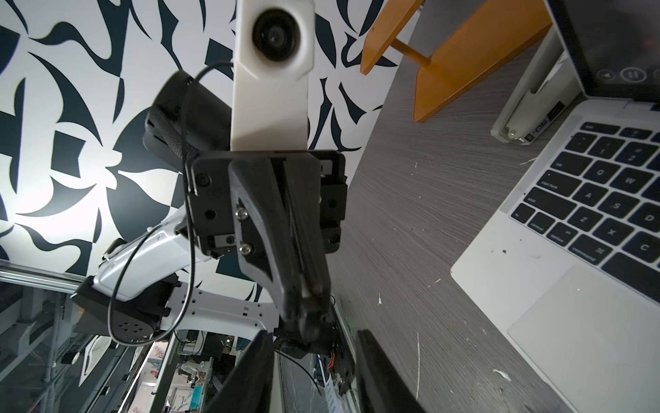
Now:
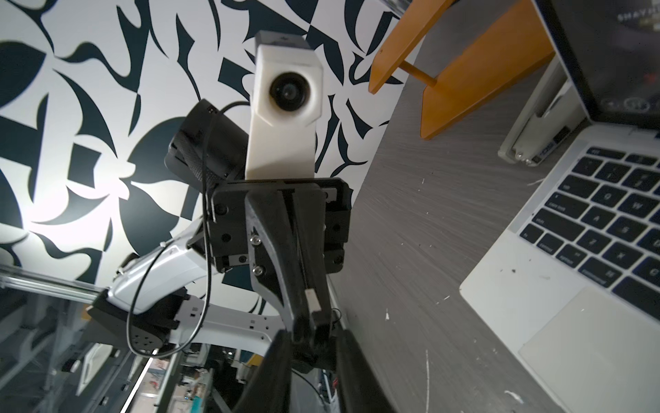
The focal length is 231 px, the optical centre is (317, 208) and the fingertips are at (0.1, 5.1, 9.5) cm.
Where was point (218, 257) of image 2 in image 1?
[202, 237]
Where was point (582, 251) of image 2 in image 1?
[573, 229]
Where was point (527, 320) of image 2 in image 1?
[516, 300]
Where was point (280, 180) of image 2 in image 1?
[269, 151]
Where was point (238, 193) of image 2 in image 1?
[221, 163]
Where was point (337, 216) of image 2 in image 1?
[333, 191]
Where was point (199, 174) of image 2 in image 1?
[178, 150]
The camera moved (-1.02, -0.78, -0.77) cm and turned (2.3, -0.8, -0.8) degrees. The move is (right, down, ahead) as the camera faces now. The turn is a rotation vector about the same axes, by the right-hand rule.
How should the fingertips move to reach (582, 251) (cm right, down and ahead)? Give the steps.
Match in image 1: (573, 229)
Lens distortion: small, but non-square pixels can throw off triangulation
Estimated depth ≈ 20.9 cm
Right of the camera ≈ 24.1 cm
Down from the camera ≈ 3.6 cm
Offset = (right, down, depth) - fingertips = (24.1, 3.6, 20.9) - (0.1, 5.1, 9.5) = (24.0, -1.5, 11.4) cm
Between the fingers? no
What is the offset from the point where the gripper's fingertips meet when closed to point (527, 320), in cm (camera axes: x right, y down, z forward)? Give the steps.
Match in image 1: (516, 300)
Lens distortion: small
Corrected for the turn = (516, 300) rotated by (-2.3, 0.8, 0.8) degrees = (524, 315)
Shift in y = 315 - 320 = -5 px, too small to triangulate
Estimated depth ≈ 23.0 cm
Right of the camera ≈ 21.0 cm
Down from the camera ≈ 10.5 cm
Offset = (right, down, depth) - fingertips = (21.0, 10.5, 23.0) - (0.1, 5.1, 9.5) = (20.9, 5.4, 13.5) cm
Between the fingers? no
